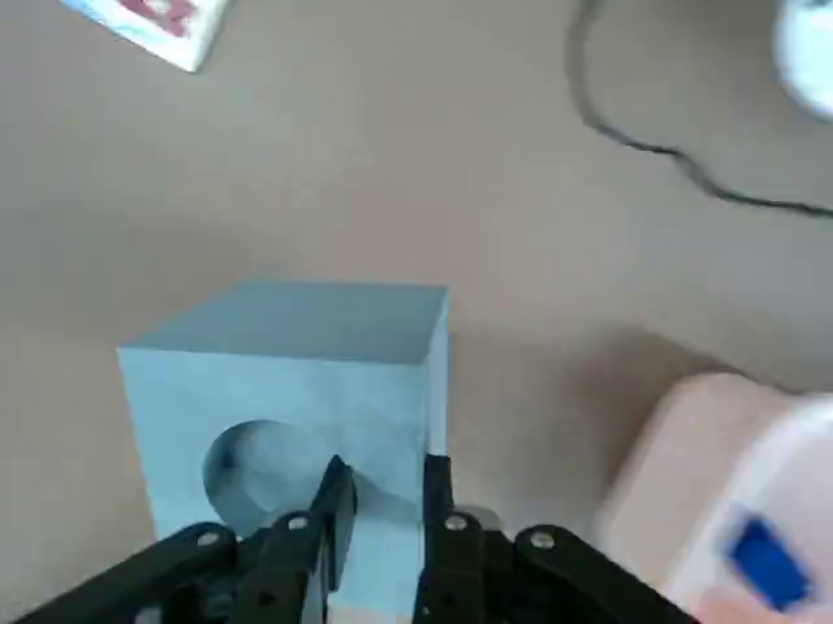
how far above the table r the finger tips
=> Roughly 27.1cm.
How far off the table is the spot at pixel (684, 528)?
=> Roughly 14.3cm.
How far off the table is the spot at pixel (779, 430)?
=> Roughly 15.0cm.
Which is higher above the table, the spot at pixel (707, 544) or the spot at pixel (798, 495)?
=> The spot at pixel (707, 544).
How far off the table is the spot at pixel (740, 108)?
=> Roughly 0.0cm.
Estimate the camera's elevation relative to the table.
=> Roughly 41.4cm.
